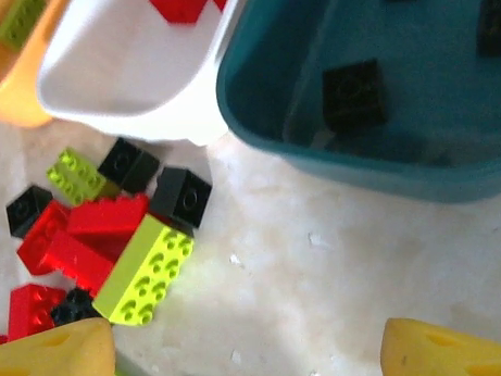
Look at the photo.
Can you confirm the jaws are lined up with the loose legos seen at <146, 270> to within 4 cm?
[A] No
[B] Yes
[A] No

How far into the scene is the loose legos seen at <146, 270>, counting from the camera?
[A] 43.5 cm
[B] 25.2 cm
[B] 25.2 cm

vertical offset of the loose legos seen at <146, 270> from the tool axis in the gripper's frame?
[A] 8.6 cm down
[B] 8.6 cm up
[A] 8.6 cm down

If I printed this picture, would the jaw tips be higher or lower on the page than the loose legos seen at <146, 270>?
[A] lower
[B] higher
[A] lower

